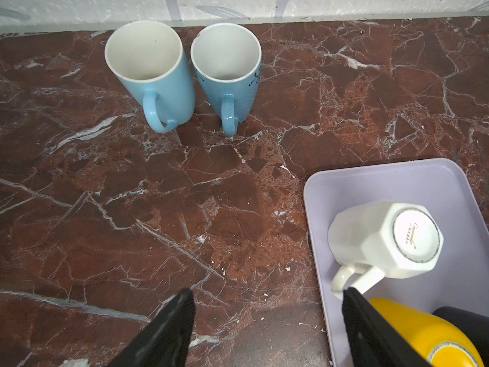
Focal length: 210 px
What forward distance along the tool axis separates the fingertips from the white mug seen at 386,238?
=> Something like 3.4 inches.
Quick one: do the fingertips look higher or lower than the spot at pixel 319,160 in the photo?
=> In the photo, the fingertips appear lower than the spot at pixel 319,160.
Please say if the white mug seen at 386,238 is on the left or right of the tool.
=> Right for the white mug seen at 386,238.
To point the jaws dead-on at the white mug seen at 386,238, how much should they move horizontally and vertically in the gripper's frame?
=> The gripper should go 4.3 inches right and 1.6 inches down.
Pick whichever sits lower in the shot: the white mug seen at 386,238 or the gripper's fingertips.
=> The gripper's fingertips are lower in the shot.
